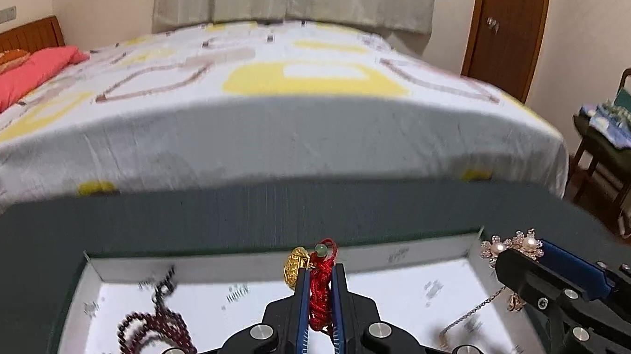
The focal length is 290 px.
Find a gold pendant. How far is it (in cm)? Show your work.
Location: (295, 262)
Endpoints: (284, 282), (306, 249)
Apparent size = √((306 − 284)² + (282 − 249)²) = 40 px
Actual size ≈ 2.0 cm
Depth = focal length × actual size ÷ apparent size = 290 × 2.0 ÷ 40 = 14.5 cm
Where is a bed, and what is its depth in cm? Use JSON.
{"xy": [271, 103], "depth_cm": 32.2}
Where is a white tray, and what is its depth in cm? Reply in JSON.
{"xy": [234, 293], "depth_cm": 19.6}
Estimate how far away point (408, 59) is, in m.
0.69
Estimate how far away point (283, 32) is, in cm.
98.5
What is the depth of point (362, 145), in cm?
35.5
